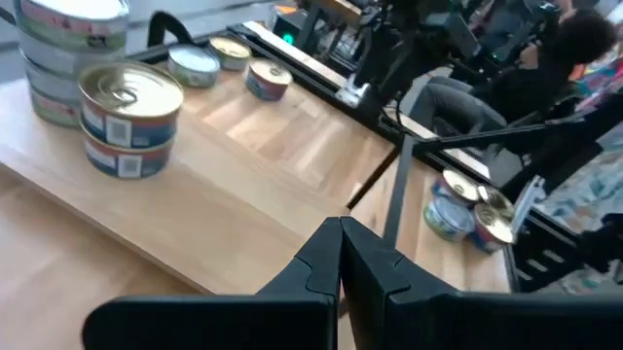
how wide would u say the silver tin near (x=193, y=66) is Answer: 80 mm
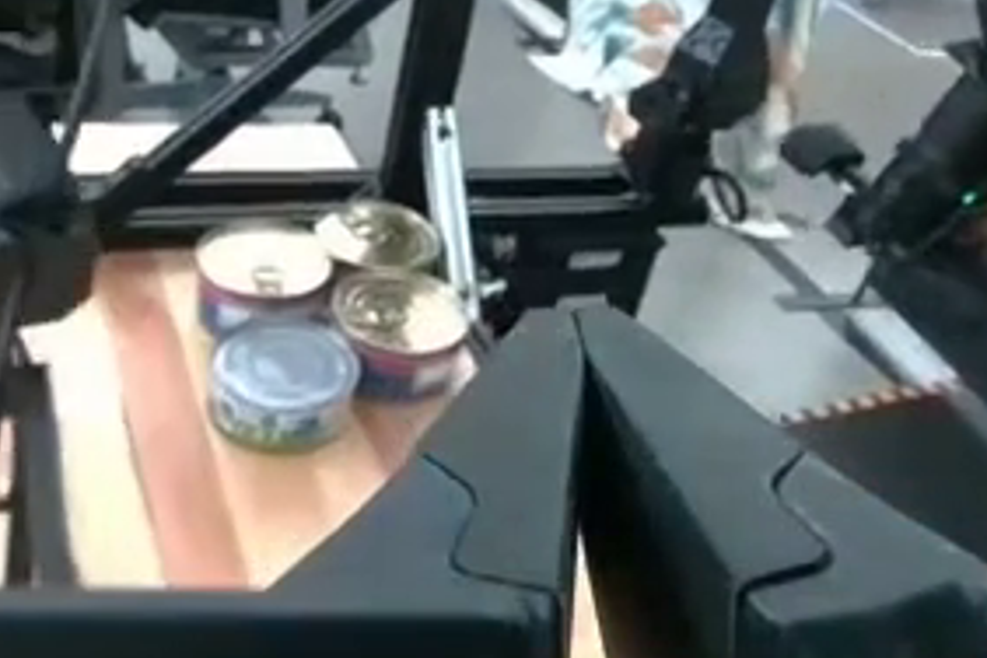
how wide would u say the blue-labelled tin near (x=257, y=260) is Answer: 80 mm
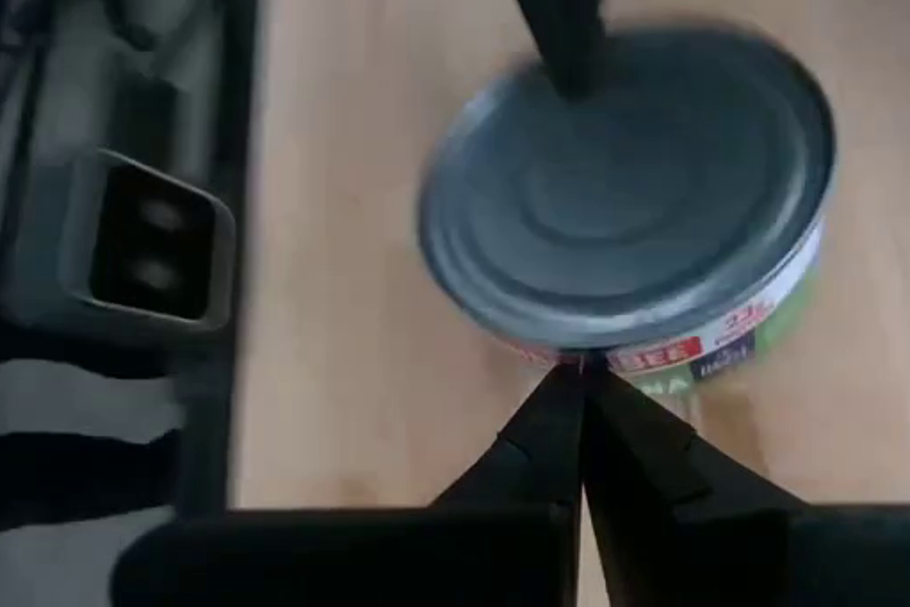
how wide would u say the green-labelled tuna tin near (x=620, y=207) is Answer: 83 mm
